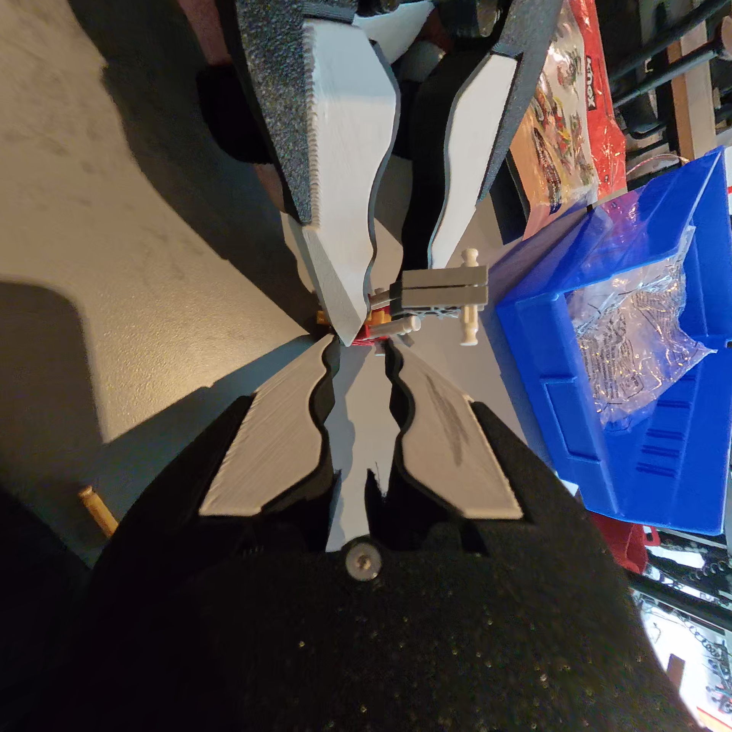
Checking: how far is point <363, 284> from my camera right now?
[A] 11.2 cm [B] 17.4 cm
A
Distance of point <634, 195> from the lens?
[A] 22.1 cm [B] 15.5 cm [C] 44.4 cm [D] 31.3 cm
D
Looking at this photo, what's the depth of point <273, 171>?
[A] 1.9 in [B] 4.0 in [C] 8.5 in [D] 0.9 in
B
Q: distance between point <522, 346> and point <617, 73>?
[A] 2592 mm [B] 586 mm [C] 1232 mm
C
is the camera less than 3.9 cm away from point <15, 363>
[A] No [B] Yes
A
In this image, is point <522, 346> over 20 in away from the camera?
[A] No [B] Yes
A
